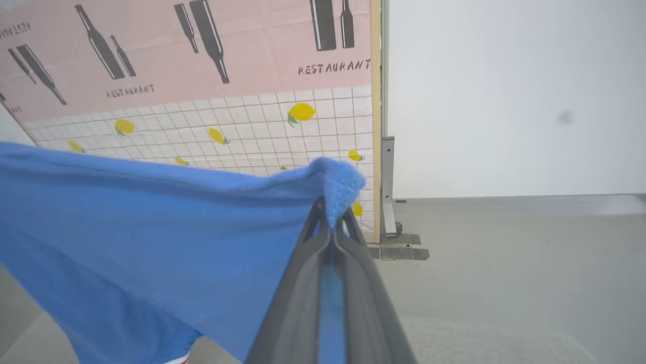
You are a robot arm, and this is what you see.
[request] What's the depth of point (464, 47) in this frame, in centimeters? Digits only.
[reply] 69.0
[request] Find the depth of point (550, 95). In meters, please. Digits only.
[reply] 0.730
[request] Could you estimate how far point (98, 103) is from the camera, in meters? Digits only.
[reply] 0.741
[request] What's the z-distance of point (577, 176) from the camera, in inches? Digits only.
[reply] 34.6
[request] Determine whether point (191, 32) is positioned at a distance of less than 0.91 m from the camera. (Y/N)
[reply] Y
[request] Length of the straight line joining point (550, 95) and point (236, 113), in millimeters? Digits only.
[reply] 929
